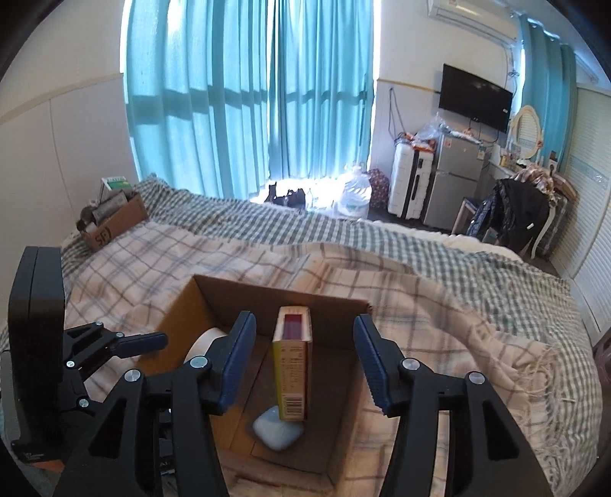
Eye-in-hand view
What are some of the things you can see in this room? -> There are cardboard boxes, a bed with checked covers, teal curtains, a wall-mounted TV, a small fridge, a white suitcase and a mirror.
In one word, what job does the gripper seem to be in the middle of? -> Packing
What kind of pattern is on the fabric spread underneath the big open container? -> Plaid, with crossing stripes
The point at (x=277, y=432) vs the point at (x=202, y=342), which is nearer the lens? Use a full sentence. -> Between the point at (x=277, y=432) and the point at (x=202, y=342), the lens is nearest to the point at (x=277, y=432).
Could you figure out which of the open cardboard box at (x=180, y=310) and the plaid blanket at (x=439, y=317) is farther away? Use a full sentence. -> As for the open cardboard box at (x=180, y=310) and the plaid blanket at (x=439, y=317), the farther away is the plaid blanket.
